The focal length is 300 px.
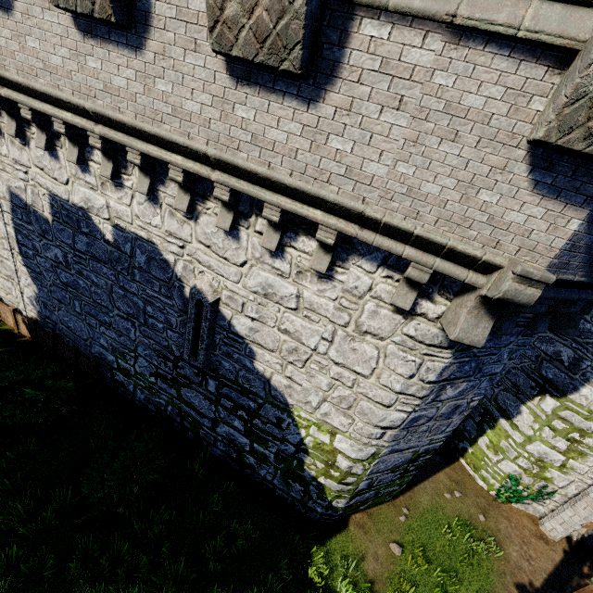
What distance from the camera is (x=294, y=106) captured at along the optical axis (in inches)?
158

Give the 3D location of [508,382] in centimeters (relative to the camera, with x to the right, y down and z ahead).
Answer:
(714, 289, 1000)

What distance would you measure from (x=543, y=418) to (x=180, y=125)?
12.2 m

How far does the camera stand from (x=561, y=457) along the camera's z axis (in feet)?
29.7

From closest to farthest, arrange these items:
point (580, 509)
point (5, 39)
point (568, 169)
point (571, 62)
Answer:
point (571, 62)
point (568, 169)
point (5, 39)
point (580, 509)

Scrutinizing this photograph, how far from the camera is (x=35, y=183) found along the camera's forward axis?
759 centimetres

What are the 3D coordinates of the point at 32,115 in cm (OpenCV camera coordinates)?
(-556, -382, 625)

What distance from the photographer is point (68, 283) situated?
8.75 meters

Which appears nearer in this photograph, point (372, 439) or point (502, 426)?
point (372, 439)

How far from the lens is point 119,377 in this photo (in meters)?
9.70

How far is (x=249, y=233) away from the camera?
564cm

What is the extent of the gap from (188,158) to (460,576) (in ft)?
40.6

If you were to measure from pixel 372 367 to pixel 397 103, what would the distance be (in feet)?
14.0

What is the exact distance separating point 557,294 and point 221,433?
8356 millimetres

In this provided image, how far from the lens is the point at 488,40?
3.06m

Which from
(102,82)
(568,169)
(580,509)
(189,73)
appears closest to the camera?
(568,169)

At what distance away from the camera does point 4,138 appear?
7.39m

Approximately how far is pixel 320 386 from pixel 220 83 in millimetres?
5702

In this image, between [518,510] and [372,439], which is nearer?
[372,439]

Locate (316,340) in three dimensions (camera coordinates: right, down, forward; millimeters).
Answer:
(402, 889, 5988)

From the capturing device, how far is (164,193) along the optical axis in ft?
19.9

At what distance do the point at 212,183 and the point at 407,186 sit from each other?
11.5 feet

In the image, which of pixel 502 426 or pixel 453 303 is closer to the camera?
pixel 453 303
